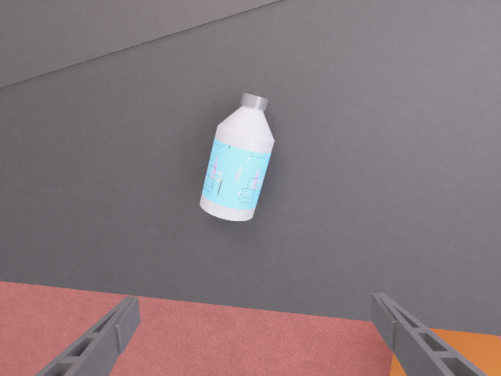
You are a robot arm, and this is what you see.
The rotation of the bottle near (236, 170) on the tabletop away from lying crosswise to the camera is 75 deg.
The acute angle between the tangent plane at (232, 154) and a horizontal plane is 6 deg.
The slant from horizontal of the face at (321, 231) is 0 deg.
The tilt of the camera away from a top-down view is 16 deg.
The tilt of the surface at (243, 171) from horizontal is 21 deg.
